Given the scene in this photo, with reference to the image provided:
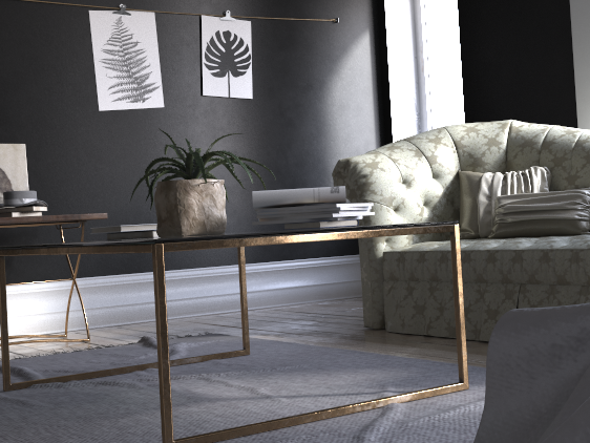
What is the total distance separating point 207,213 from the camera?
3.23 m

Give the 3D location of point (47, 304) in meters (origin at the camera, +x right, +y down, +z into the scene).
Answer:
(-1.53, 0.52, 5.89)

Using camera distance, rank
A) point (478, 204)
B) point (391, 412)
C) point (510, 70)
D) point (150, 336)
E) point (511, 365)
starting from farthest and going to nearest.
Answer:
point (510, 70), point (150, 336), point (478, 204), point (391, 412), point (511, 365)

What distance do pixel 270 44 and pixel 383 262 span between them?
2.58m

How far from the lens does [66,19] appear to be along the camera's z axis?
6.03m

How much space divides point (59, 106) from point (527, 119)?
3.06 m

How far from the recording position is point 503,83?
6.33 meters

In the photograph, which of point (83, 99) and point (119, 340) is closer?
point (119, 340)

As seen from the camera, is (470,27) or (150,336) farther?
(470,27)

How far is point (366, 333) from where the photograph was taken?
4.85 m

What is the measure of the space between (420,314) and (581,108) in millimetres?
1891

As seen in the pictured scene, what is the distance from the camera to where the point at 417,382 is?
3262mm

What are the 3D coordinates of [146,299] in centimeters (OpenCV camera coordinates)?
(-98, 52, 625)

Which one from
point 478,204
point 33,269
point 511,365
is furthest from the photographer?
point 33,269

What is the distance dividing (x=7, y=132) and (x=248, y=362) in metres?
2.64

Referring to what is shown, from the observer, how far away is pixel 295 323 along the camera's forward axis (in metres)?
5.55

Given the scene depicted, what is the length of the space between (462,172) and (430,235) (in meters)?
0.42

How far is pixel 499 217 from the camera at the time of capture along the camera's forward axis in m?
4.73

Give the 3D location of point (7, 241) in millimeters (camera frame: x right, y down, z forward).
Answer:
(-1749, 123, 5787)

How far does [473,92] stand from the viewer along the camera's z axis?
6.57 metres

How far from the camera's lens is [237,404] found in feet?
10.1

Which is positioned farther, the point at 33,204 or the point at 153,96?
the point at 153,96

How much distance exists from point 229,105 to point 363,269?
7.03ft
